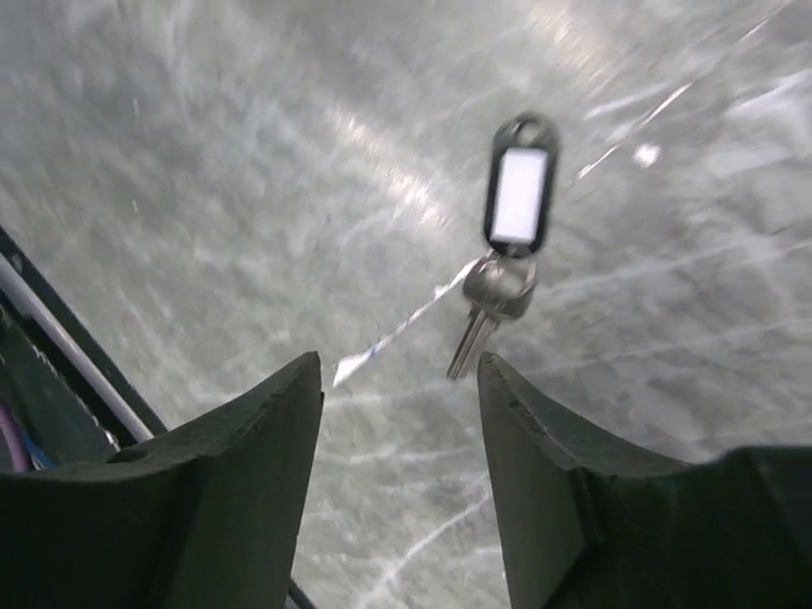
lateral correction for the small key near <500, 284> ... right
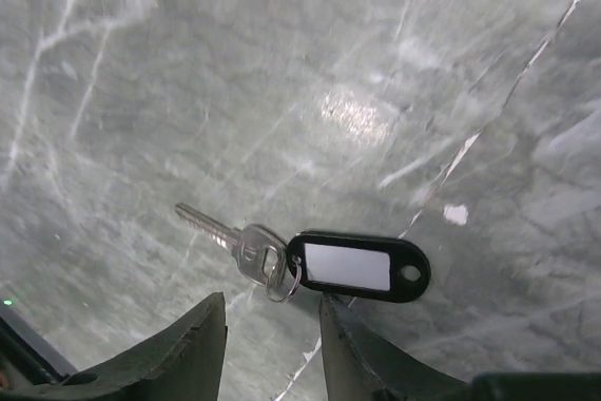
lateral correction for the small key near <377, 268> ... right
